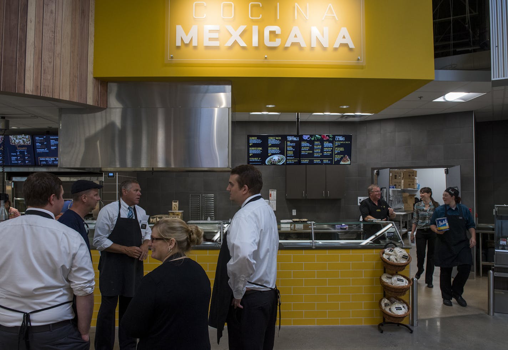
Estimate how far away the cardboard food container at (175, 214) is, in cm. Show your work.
Edge pixels: (168, 213), (183, 215)
Physical size ≈ 32.8 cm
Apparent size = sqrt((183 - 168)^2 + (215 - 213)^2) = 15 px
Focal length ≈ 380 px
Depth = focal length * physical size / apparent size = 380 * 32.8 / 15 = 830.9 cm
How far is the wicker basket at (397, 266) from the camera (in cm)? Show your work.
Edge pixels: (379, 257), (411, 257)
Physical size ≈ 34.2 cm
Apparent size = 411 - 379 = 32 px
Depth = focal length * physical size / apparent size = 380 * 34.2 / 32 = 406.1 cm
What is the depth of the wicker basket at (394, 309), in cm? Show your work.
Edge pixels: (379, 308), (410, 308)
Physical size ≈ 33.5 cm
Apparent size = 410 - 379 = 31 px
Depth = focal length * physical size / apparent size = 380 * 33.5 / 31 = 410.6 cm
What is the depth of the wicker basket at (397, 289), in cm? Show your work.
Edge pixels: (379, 282), (411, 282)
Physical size ≈ 34.4 cm
Apparent size = 411 - 379 = 32 px
Depth = focal length * physical size / apparent size = 380 * 34.4 / 32 = 408.5 cm
